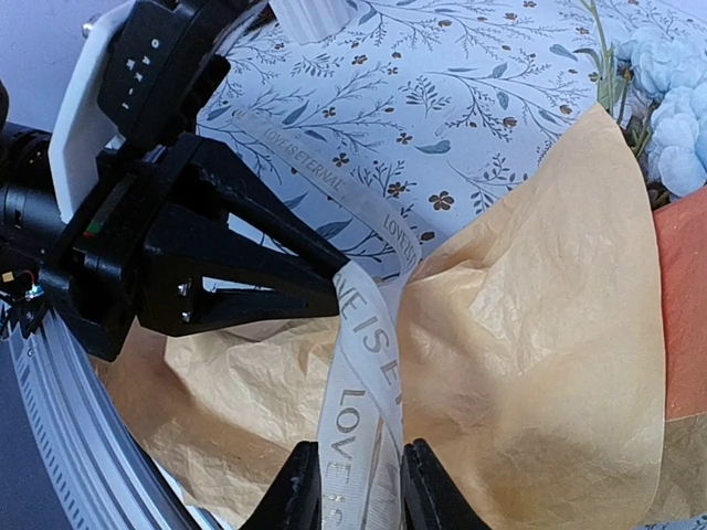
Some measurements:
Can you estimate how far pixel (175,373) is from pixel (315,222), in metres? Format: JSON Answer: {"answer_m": 0.160}
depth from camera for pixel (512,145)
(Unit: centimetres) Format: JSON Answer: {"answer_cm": 26.2}
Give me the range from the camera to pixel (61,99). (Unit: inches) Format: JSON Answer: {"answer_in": 18.4}
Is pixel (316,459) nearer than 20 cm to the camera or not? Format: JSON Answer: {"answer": true}
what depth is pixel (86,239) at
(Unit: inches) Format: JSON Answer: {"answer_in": 3.7}
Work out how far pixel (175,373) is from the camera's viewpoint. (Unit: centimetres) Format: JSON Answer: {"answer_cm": 16.0}
